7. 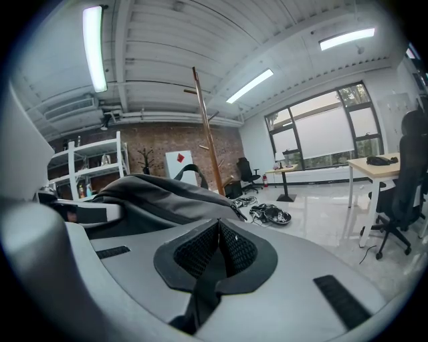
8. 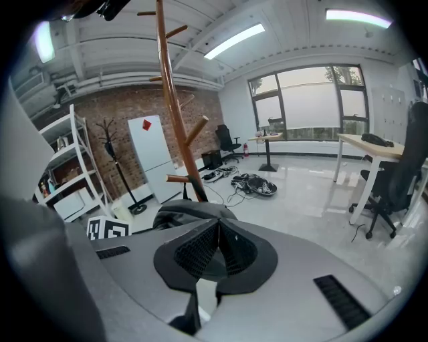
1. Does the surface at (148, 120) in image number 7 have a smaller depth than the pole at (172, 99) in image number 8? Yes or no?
no
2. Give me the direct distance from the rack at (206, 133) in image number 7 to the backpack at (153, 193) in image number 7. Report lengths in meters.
~0.45 m
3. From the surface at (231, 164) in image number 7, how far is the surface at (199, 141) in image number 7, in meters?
~1.36 m
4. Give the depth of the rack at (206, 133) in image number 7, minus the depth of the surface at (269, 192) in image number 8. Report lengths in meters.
-0.70 m
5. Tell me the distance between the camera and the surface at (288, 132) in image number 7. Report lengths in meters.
~2.77 m
